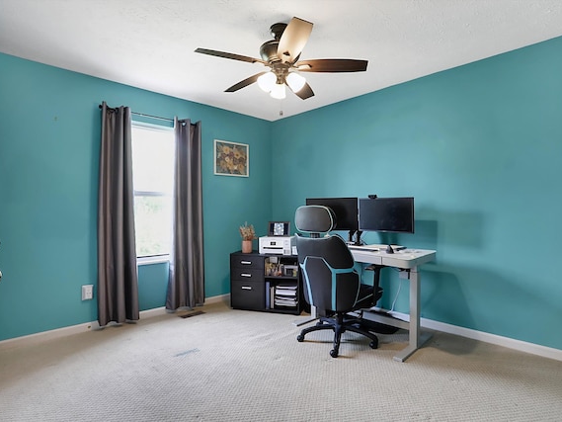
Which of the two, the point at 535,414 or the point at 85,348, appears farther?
the point at 85,348

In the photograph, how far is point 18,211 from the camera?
276cm

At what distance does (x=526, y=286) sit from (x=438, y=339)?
2.72 feet

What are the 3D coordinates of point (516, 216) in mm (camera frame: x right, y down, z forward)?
(1891, 48, 2687)

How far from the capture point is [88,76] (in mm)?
3139

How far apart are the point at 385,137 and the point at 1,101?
11.4ft

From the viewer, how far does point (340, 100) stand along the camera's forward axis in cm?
391

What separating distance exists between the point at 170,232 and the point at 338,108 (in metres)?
2.44

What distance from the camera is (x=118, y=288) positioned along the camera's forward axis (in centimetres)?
321

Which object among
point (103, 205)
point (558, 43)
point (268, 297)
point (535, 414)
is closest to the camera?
point (535, 414)

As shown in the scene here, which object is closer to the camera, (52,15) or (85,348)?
(52,15)

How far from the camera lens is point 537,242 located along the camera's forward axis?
2589 millimetres

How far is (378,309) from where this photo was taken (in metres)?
3.55

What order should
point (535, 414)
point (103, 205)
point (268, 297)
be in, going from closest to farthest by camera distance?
point (535, 414)
point (103, 205)
point (268, 297)

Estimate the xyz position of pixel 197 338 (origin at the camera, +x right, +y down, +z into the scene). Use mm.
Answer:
(-746, 1131, 2958)

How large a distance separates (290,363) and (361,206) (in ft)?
5.44

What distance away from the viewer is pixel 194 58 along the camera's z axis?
281 cm

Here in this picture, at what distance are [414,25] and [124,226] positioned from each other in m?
3.04

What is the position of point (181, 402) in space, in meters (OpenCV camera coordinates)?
(-0.59, 1.14, 1.99)

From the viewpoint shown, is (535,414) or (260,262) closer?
(535,414)

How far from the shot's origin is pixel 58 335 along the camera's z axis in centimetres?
297

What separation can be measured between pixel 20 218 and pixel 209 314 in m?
1.95

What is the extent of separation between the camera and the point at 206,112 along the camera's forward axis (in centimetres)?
408
